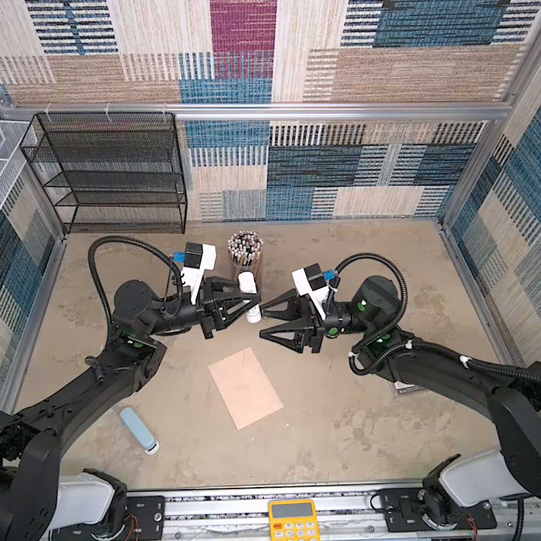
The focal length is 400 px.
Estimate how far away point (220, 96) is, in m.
0.952
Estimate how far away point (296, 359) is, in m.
0.938
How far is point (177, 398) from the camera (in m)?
0.907
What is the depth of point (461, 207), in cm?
118.9
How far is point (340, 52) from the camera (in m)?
0.871
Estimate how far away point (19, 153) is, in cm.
87.2
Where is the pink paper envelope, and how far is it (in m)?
(243, 382), 0.913 m
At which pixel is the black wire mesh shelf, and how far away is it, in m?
(101, 173), 1.114 m
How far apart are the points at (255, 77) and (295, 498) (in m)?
0.885
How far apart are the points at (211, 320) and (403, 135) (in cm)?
75.9
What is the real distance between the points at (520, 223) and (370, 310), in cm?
57.6
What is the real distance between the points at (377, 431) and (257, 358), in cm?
29.5
